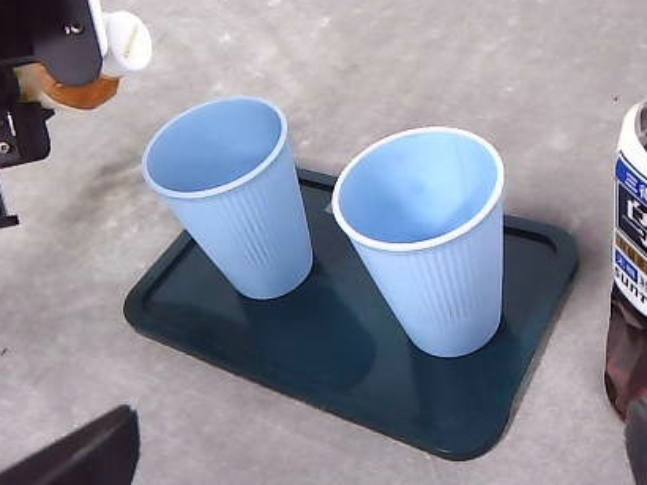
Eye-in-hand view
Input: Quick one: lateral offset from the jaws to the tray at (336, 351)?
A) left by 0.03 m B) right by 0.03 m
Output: A)
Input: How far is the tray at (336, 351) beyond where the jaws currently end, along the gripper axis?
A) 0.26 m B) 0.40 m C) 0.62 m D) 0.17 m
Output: A)
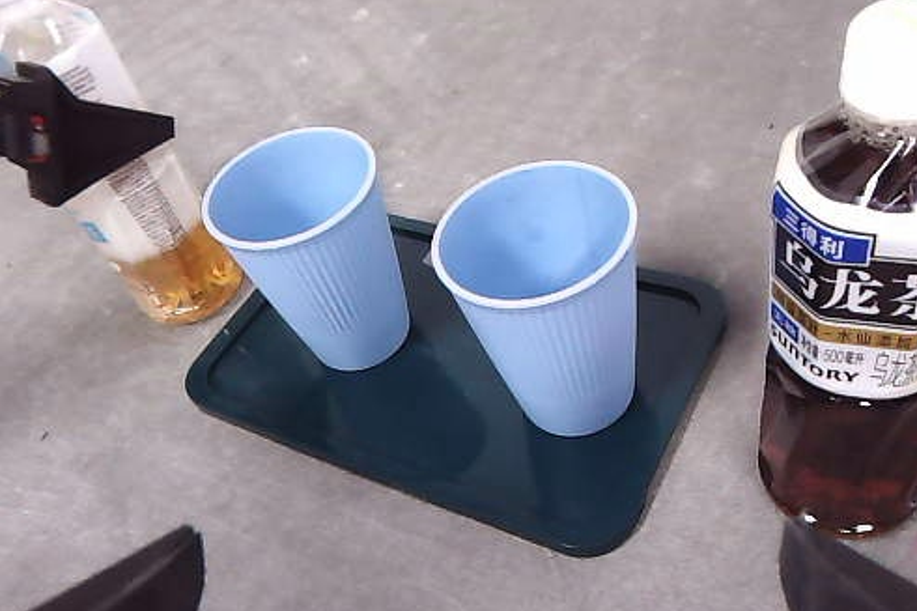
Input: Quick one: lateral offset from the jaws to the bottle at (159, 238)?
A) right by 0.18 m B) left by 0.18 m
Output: B)
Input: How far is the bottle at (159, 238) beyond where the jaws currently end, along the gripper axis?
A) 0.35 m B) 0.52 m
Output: A)
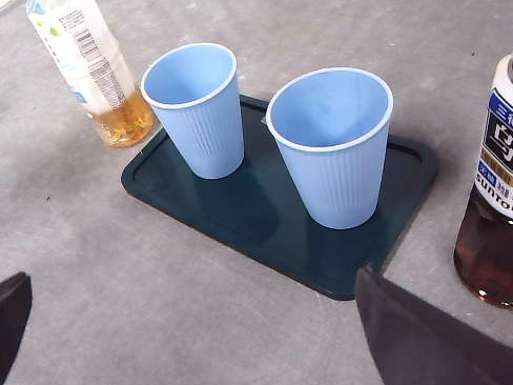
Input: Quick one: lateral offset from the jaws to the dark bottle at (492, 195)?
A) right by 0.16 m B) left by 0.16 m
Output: A)
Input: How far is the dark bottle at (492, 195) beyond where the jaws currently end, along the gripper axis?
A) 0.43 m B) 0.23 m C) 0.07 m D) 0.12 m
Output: D)
